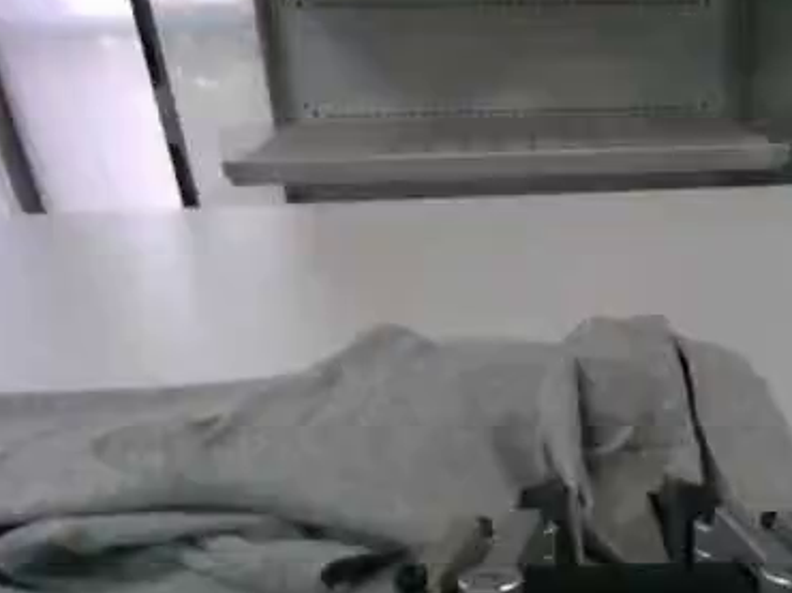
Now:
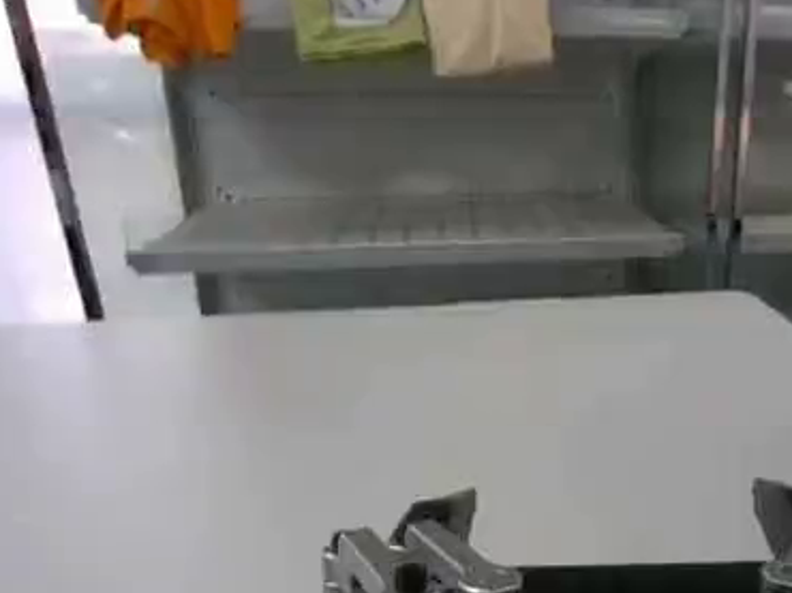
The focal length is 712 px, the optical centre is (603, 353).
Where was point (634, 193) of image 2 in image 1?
[735, 106]
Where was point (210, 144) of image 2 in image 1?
[299, 57]
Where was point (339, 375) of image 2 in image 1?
[464, 255]
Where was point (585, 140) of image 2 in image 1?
[681, 49]
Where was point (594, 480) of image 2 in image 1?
[771, 355]
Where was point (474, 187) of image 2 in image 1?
[564, 101]
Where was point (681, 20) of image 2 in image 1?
out of view
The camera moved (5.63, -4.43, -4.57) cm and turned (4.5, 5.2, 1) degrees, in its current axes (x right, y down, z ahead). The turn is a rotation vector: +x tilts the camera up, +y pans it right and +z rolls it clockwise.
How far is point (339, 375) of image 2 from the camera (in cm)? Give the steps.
In image 1: (464, 255)
Lens distortion: small
Without the rotation = (464, 255) rotated by (-4.5, -5.2, -1) degrees = (396, 313)
Shift in y = 313 - 375 = -62 px
Pixels from centre = 313 - 353 = -40 px
Depth = (focal length * move down - pixels from centre * move ahead) / shift = (712 * (-4.43) - (-40) * (-4.57)) / (-62) = (-3154.16 - 182.8) / (-62) = -3336.96 / (-62) = 53.8 cm
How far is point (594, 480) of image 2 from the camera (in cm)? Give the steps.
In image 1: (771, 355)
Lens distortion: small
Without the rotation = (771, 355) rotated by (-4.5, -5.2, -1) degrees = (705, 408)
Shift in x = 705 - 594 = 111 px
Pixels from centre = 705 - 603 = 102 px
Depth = (focal length * move right - pixels from centre * move ahead) / shift = (712 * 5.63 - 102 * (-4.57)) / 111 = (4008.56 - (-466.14)) / 111 = 4474.7 / 111 = 40.3 cm
